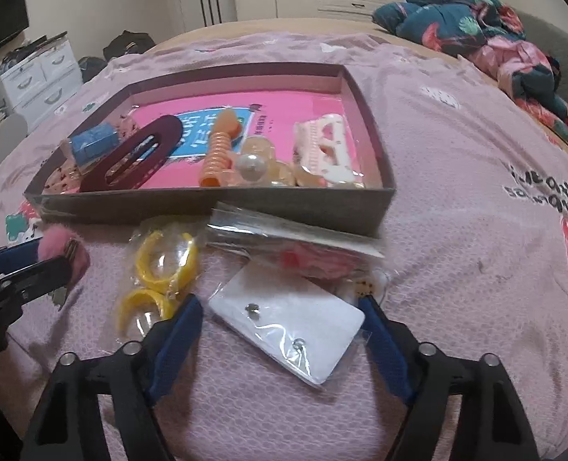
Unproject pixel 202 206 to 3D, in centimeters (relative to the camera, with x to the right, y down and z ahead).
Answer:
(-4.2, -1.3, 12.2)

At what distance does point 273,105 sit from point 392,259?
20.5 centimetres

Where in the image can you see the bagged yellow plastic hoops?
[161, 269]

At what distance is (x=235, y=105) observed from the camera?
245 millimetres

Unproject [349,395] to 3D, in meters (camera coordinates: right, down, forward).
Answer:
(0.028, 0.069, 0.085)

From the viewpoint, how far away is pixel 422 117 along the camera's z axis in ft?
0.70

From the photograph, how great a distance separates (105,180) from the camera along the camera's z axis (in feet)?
0.50

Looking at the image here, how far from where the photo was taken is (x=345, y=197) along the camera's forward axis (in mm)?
114

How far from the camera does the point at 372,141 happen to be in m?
0.15

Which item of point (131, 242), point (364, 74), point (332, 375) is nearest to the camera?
point (332, 375)

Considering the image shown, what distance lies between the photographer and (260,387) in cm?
8.9

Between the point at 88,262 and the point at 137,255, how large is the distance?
5.6 centimetres

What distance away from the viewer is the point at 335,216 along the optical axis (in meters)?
0.12

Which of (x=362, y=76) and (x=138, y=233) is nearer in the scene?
(x=138, y=233)

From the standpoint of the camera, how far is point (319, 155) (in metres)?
0.14

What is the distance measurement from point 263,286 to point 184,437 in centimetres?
8.3

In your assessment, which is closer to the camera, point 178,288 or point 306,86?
point 178,288

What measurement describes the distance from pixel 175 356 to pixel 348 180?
0.12 meters
